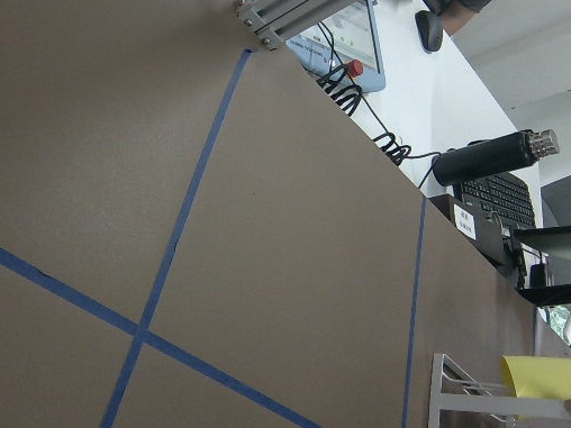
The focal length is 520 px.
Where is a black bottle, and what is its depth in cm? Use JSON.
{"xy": [514, 151], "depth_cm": 99.1}
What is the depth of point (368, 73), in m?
0.95
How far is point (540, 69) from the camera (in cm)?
223.1
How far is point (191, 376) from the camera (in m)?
0.45
